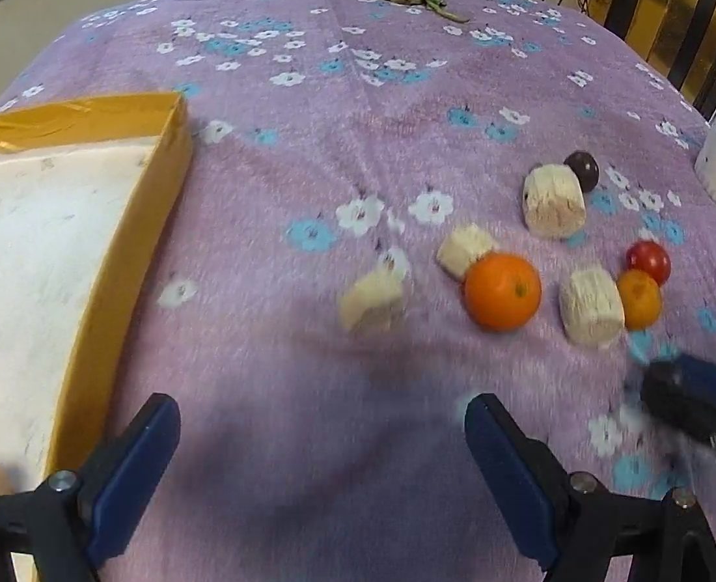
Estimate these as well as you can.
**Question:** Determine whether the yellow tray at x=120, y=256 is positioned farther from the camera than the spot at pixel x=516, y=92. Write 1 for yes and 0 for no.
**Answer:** 0

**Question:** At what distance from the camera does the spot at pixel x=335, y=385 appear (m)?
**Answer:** Approximately 0.158 m.

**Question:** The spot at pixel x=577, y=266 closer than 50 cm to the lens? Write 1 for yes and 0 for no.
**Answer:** 1

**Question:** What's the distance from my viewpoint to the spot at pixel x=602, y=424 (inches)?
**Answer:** Approximately 6.1 in.

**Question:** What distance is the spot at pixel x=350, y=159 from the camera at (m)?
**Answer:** Approximately 0.227 m.

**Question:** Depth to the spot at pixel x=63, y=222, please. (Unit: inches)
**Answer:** Approximately 7.4 in.

